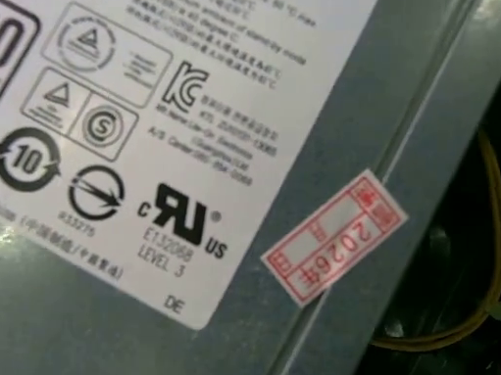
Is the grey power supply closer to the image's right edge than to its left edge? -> no
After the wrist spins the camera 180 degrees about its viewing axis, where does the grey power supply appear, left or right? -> right
